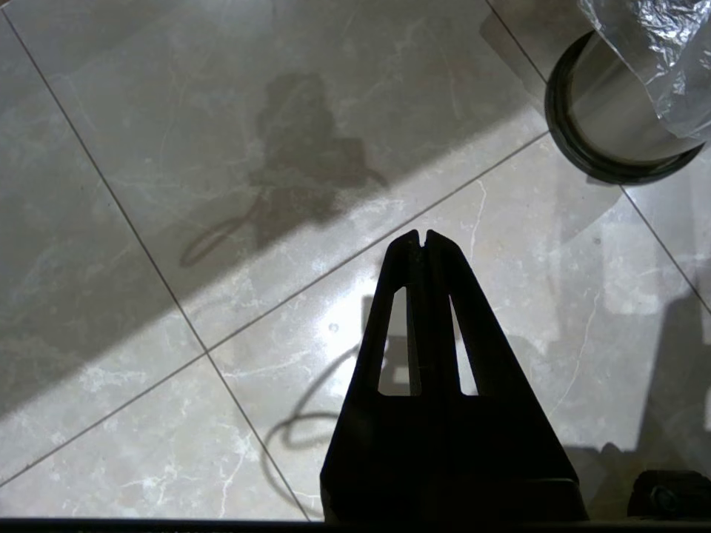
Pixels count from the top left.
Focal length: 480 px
[INFO] the surface at [380, 238] depth: 66.7 cm
[INFO] lens-to-surface at [398, 44] distance: 71.0 cm
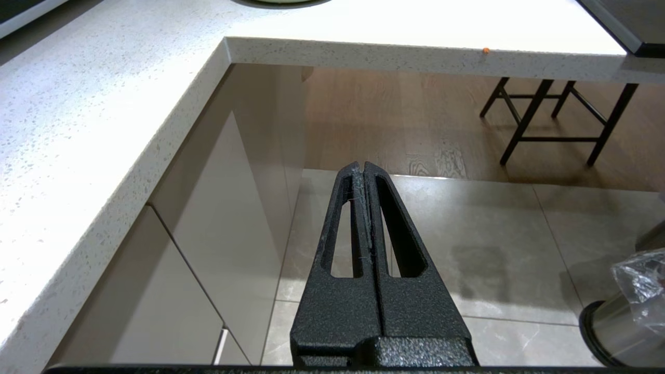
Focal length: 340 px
[INFO] the surface at [32, 119] depth: 31.3 cm
[INFO] lens-to-surface at [63, 338] distance: 23.5 cm
